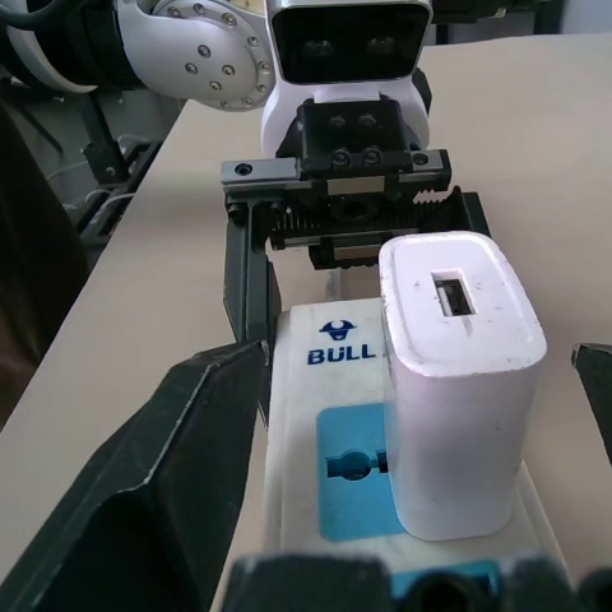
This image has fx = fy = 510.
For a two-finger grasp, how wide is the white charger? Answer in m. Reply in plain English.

It's about 0.025 metres across.

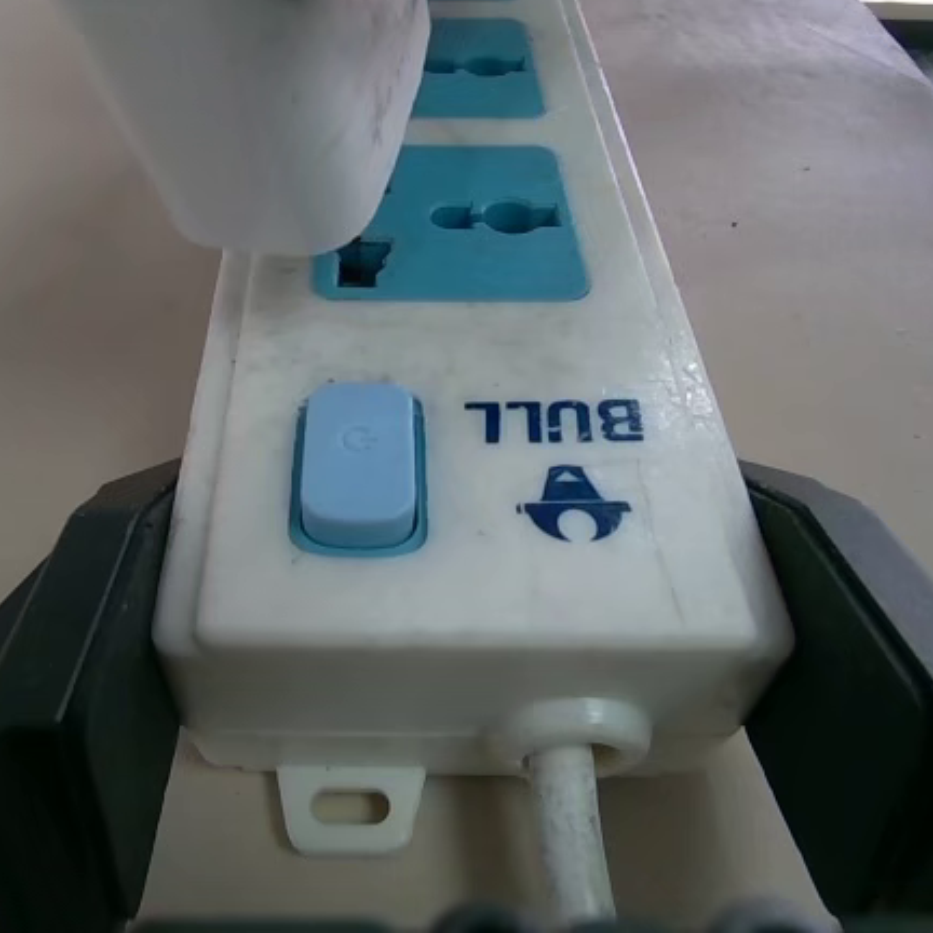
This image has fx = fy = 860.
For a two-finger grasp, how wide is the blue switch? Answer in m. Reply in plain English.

It's about 0.013 metres across.

